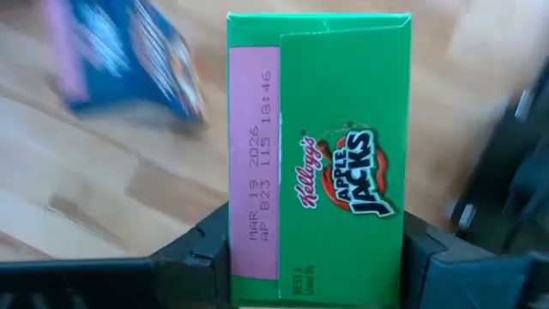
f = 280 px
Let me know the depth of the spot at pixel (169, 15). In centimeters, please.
Close to 27cm.
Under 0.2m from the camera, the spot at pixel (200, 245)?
Yep
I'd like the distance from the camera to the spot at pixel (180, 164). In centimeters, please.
About 27cm from the camera.
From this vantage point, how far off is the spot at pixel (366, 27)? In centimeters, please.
The depth is 6cm.
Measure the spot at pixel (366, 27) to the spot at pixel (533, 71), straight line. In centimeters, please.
I get 29cm.
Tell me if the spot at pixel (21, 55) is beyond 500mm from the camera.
Nope
